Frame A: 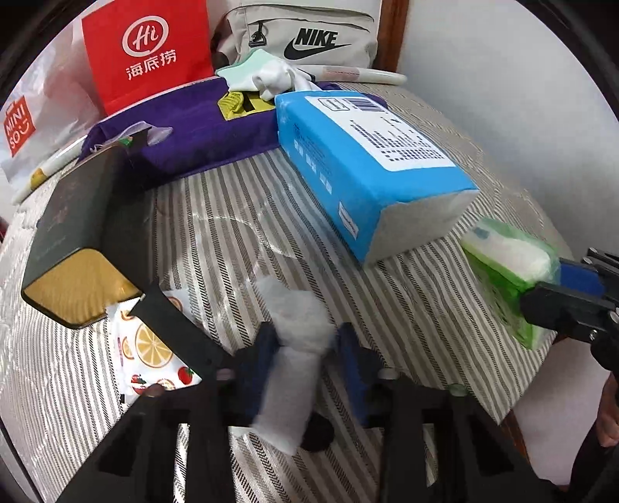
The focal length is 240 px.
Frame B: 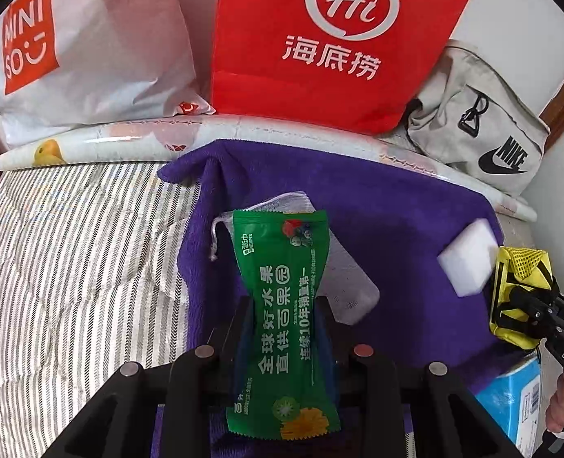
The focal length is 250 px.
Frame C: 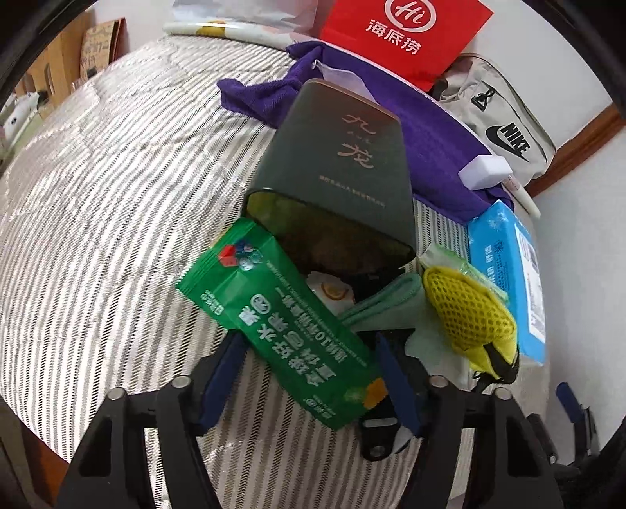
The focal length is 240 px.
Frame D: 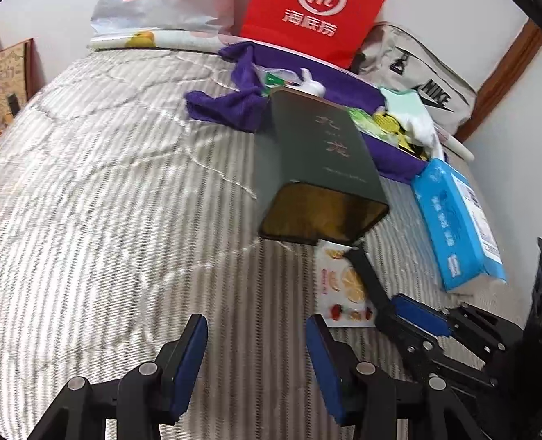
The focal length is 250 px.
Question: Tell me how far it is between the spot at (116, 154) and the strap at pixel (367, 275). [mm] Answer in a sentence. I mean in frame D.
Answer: The straight-line distance between the spot at (116, 154) and the strap at pixel (367, 275) is 233mm.

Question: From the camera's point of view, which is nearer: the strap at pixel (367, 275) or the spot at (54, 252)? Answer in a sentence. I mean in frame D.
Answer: Measured from the camera, the closer of the strap at pixel (367, 275) and the spot at (54, 252) is the spot at (54, 252).

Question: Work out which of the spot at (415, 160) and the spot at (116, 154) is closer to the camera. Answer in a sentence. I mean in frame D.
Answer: Out of the spot at (415, 160) and the spot at (116, 154), closest to the camera is the spot at (116, 154).

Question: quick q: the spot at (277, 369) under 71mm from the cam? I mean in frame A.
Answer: No

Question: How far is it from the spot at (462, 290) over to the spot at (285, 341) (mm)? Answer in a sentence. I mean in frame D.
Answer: In the real scene, the spot at (462, 290) and the spot at (285, 341) are separated by 218mm, point to point.

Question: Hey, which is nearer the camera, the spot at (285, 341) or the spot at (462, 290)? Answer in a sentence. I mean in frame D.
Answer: Looking at the spot at (285, 341) and the spot at (462, 290), what sits nearer the lens is the spot at (285, 341).

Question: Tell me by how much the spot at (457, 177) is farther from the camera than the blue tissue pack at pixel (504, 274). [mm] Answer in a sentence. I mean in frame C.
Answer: Seen from the camera, the spot at (457, 177) lies further off than the blue tissue pack at pixel (504, 274) by about 97mm.

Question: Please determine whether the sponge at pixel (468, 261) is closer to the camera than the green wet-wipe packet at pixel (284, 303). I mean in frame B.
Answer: No

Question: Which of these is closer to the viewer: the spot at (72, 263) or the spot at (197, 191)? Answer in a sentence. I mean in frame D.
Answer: Between the spot at (72, 263) and the spot at (197, 191), the lens is nearest to the spot at (72, 263).

